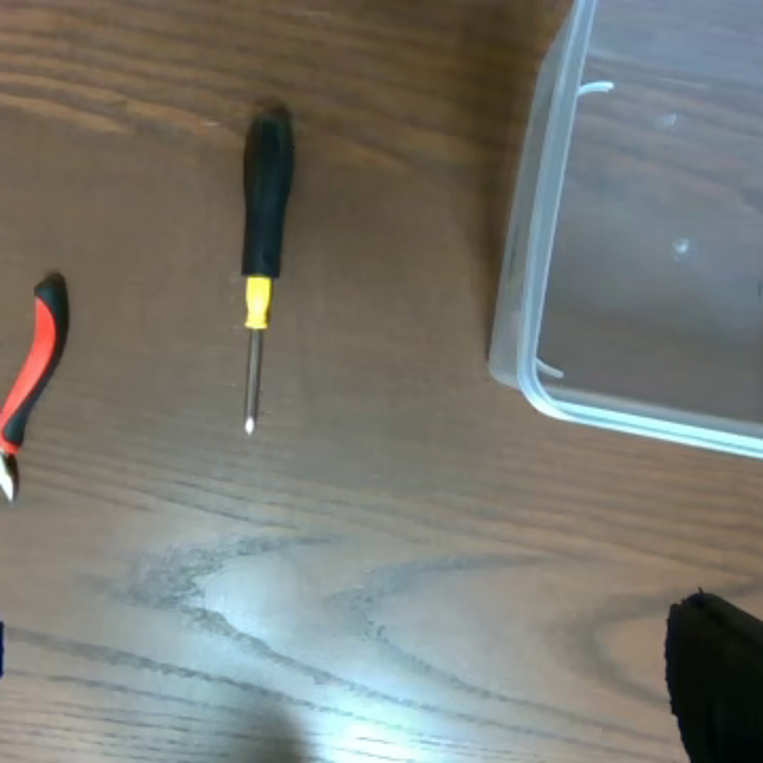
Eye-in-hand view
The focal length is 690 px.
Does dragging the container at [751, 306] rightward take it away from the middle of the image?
yes
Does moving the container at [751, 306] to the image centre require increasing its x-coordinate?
no
